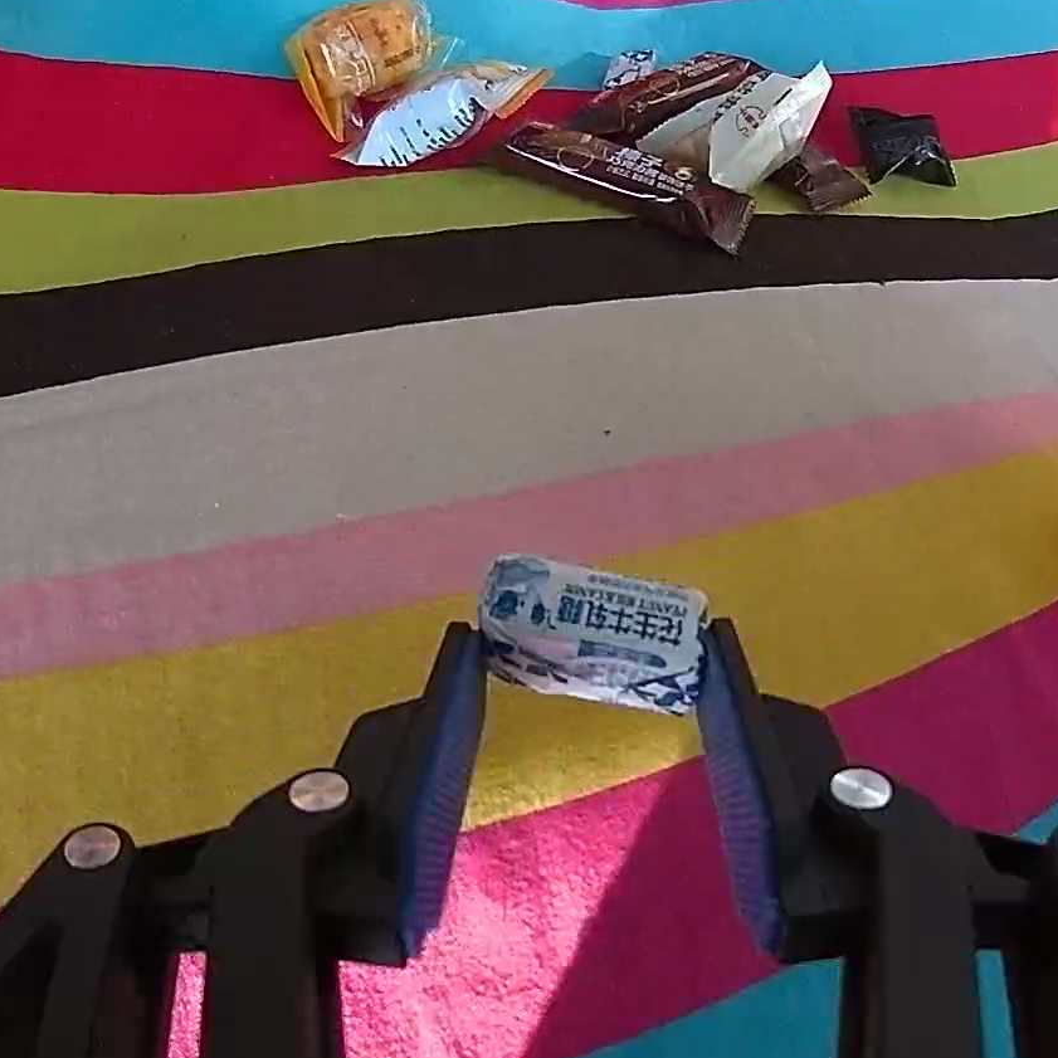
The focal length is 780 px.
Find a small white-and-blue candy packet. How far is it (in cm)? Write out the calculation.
Pixel: (593, 644)
Endpoints: (478, 612), (701, 657)
Apparent size = sqrt((701 - 478)^2 + (657 - 612)^2) = 227 px
True size: about 3.4 cm
Distance from the camera = focal length * true size / apparent size = 780 * 3.4 / 227 = 11.7 cm
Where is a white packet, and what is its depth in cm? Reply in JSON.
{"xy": [754, 126], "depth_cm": 24.7}
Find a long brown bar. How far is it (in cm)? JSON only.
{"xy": [622, 183], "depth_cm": 25.2}
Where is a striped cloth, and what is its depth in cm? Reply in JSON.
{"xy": [96, 409], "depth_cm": 16.3}
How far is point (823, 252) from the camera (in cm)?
26.3
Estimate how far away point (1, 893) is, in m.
0.087
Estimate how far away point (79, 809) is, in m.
0.103
